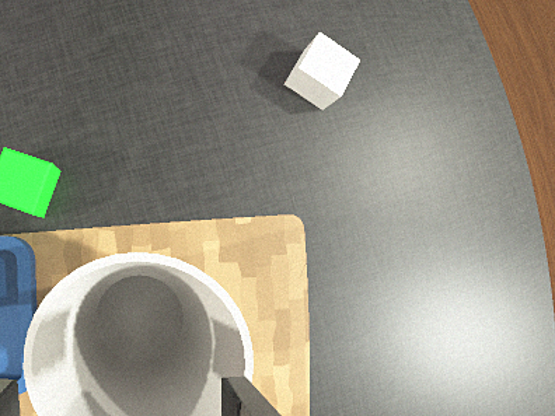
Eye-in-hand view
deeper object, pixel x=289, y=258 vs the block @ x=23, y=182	Pixel x=289, y=258.
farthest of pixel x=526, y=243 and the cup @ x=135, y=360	Pixel x=526, y=243.
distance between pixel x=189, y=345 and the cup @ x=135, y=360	4 cm.
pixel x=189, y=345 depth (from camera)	23 cm.
